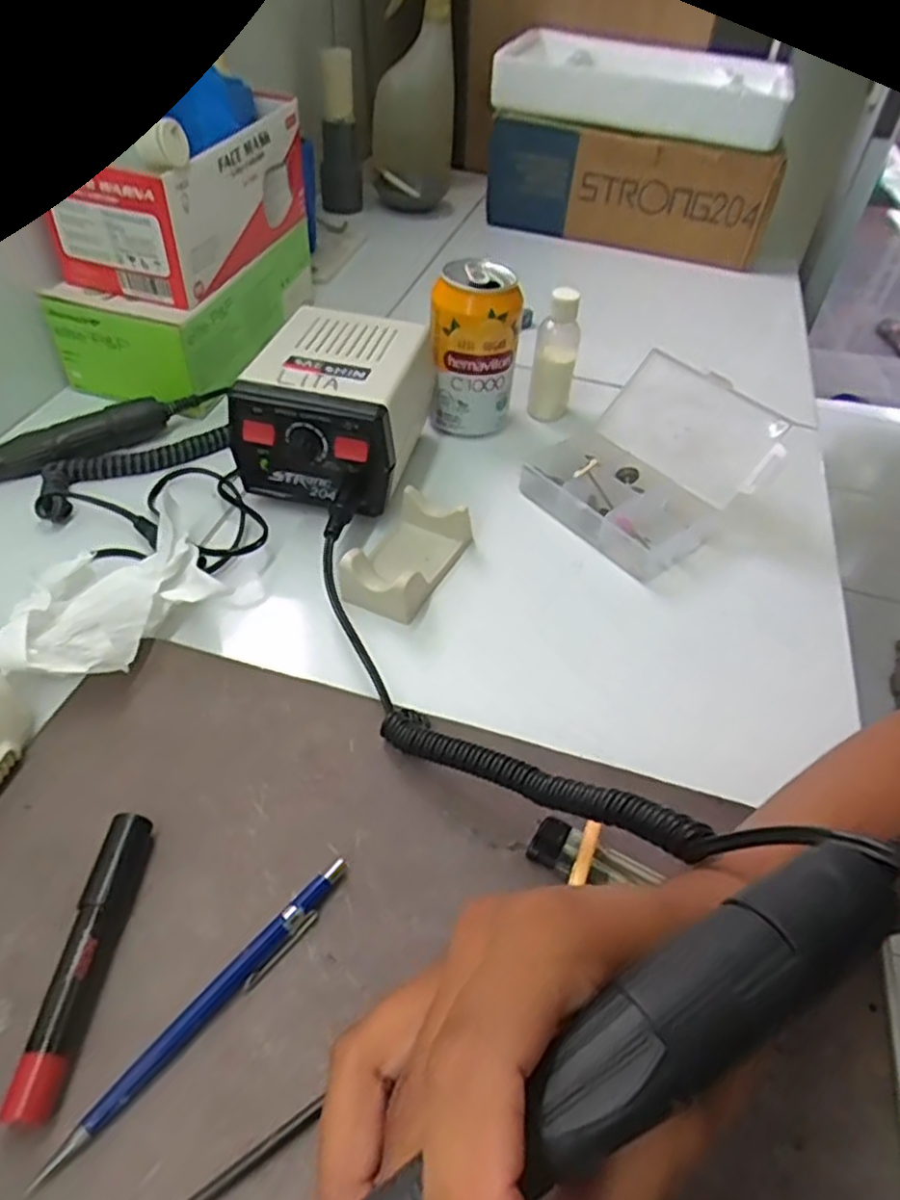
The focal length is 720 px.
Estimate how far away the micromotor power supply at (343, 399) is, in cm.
48.2
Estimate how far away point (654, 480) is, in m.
0.456
